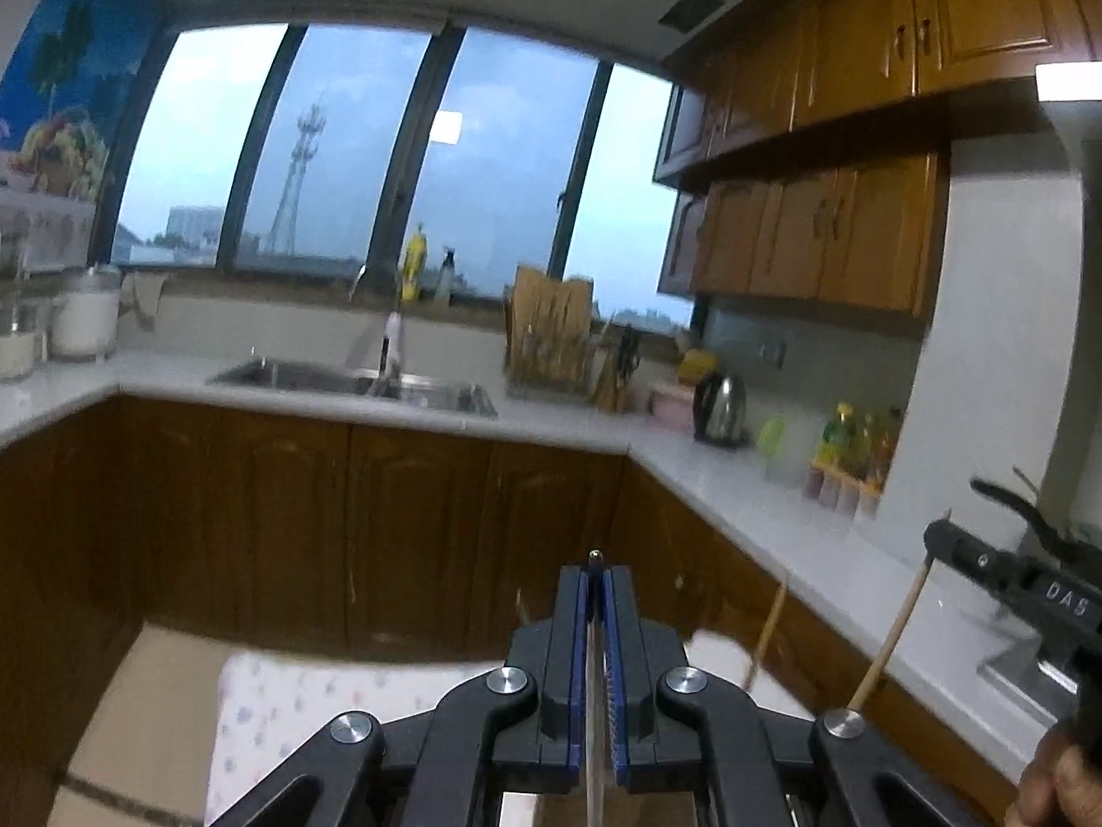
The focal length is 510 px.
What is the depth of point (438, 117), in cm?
154.5
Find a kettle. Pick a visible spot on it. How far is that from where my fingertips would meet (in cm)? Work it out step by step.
Where the fingertips would meet: pixel (594, 582), depth ≈ 13.1 cm
Kettle: pixel (721, 399), depth ≈ 151.0 cm
Ahead = object depth - fingertip depth = 151.0 - 13.1 = 137.9 cm
Right of the fingertips ≈ 38.5 cm
Down from the fingertips ≈ -18.9 cm
Total distance = √(ahead² + right² + down²) = √(137.9² + 38.5² + (-18.9)²) = 144.4 cm
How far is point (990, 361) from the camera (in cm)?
70.0
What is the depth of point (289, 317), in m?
1.468
